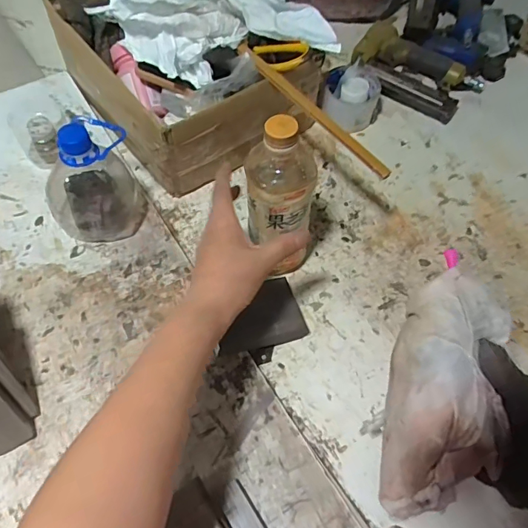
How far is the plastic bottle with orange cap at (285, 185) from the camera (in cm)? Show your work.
Endpoints: (277, 114), (287, 273)
True size ≈ 16.8 cm
Apparent size = √((287 - 277)² + (273 - 114)²) = 159 px
Focal length ≈ 450 px
Distance = focal length × true size / apparent size = 450 × 16.8 / 159 = 47.5 cm
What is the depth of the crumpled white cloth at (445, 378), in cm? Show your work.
Endpoints: (457, 267), (438, 511)
True size ≈ 18.7 cm
Apparent size = √((457 - 438)² + (511 - 267)²) = 245 px
Distance = focal length × true size / apparent size = 450 × 18.7 / 245 = 34.3 cm
